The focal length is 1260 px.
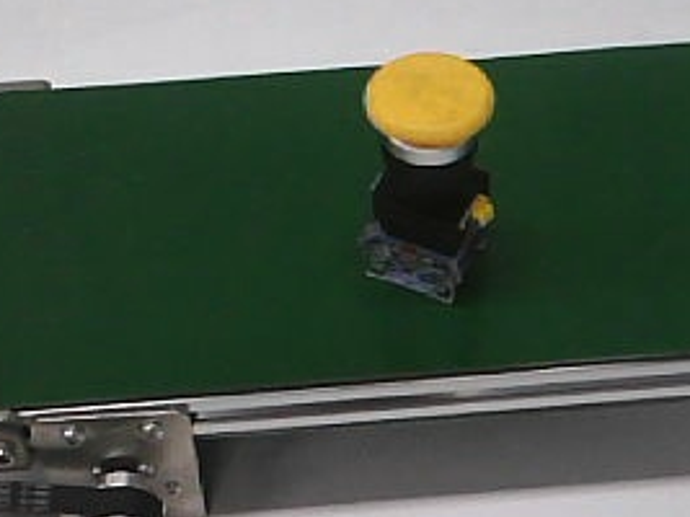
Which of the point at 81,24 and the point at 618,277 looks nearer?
the point at 618,277

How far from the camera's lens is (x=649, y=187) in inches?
17.45

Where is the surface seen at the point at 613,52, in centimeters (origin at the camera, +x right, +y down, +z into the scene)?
(10.3, -7.8, 49.0)

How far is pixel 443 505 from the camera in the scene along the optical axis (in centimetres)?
44.3

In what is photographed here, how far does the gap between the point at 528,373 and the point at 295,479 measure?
4.09 inches

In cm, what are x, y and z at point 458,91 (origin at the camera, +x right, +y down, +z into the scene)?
(3.3, -4.8, 36.7)

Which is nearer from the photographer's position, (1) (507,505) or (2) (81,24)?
(1) (507,505)

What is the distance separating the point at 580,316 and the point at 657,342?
0.03 meters

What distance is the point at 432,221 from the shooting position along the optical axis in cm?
38.8

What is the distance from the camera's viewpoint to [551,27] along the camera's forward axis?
0.61 meters

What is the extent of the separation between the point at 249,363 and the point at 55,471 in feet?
0.24

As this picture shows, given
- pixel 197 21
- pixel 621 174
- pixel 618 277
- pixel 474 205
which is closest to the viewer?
pixel 474 205

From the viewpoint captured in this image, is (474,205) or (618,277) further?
(618,277)

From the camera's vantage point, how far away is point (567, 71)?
48.4 cm

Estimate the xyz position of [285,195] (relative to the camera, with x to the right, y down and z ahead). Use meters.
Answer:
(-0.021, -0.022, 0.448)

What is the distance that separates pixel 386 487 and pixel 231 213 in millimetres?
111

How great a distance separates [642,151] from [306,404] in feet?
0.52

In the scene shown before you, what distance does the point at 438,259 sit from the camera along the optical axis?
0.40 m

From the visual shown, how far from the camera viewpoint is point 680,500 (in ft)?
1.45

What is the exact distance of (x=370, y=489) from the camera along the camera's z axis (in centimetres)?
44.8

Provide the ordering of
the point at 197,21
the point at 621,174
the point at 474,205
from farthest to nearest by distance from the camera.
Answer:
1. the point at 197,21
2. the point at 621,174
3. the point at 474,205

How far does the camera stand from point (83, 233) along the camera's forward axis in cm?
43.9

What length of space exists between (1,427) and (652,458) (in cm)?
22.7
